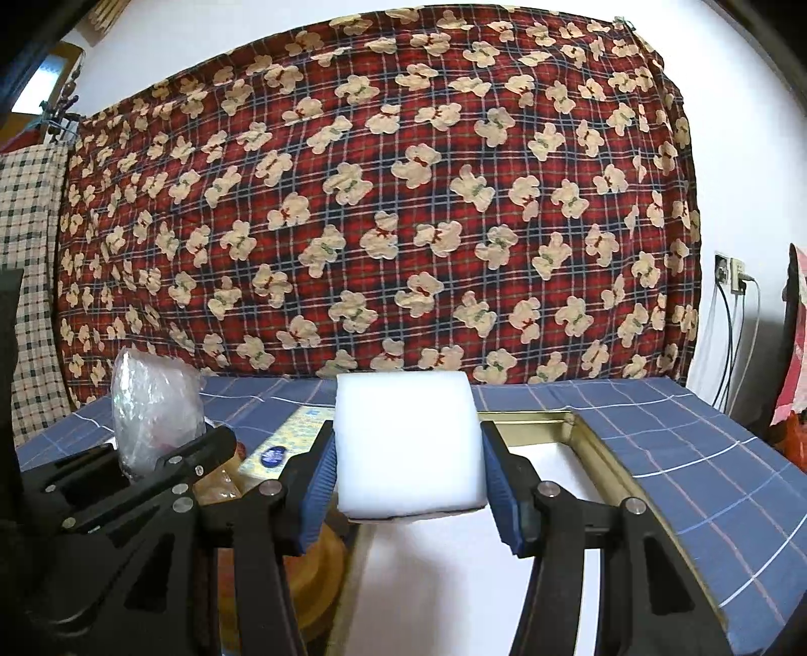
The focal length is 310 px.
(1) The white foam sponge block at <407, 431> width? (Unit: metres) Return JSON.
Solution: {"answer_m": 0.052}
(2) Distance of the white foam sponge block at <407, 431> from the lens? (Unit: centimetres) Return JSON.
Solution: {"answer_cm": 10.7}
